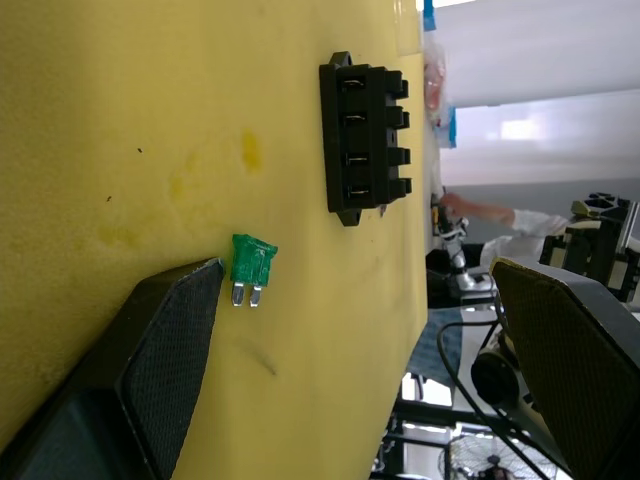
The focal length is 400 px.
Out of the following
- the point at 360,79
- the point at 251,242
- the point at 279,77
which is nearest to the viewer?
the point at 251,242

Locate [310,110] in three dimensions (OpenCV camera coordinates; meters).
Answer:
(-0.003, -0.053, 0.168)

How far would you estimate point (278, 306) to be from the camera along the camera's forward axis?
13.6cm

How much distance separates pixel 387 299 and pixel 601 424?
0.27 meters

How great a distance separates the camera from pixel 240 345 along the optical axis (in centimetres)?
11.3

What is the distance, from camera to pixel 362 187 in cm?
18.3

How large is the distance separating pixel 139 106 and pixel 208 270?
3.8 centimetres

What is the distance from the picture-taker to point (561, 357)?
0.238 feet

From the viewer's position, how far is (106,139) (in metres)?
0.07

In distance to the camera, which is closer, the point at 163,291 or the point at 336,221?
the point at 163,291

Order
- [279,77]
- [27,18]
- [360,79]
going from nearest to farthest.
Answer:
[27,18] → [279,77] → [360,79]

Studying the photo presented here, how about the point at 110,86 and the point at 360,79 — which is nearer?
the point at 110,86

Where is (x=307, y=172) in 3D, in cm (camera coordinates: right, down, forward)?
(-0.4, -2.6, 16.4)

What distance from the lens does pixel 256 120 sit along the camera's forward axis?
0.410 ft

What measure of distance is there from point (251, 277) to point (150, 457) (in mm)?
56

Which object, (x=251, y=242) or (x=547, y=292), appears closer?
(x=547, y=292)

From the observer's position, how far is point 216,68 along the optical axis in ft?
0.35

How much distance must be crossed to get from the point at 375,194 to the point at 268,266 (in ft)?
0.26

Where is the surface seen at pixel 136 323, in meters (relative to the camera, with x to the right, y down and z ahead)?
(-0.030, 0.015, 0.065)

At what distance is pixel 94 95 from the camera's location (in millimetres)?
71

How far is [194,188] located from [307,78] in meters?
0.09

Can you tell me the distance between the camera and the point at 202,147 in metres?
0.10
